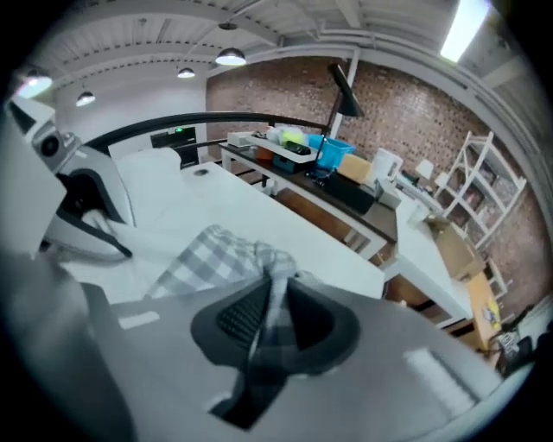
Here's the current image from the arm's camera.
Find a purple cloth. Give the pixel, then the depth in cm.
Purple cloth not found.
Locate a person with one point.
Person not visible.
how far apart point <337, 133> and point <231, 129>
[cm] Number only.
374
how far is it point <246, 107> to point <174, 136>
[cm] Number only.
383
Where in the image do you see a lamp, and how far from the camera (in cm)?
<349, 104>, 42 cm
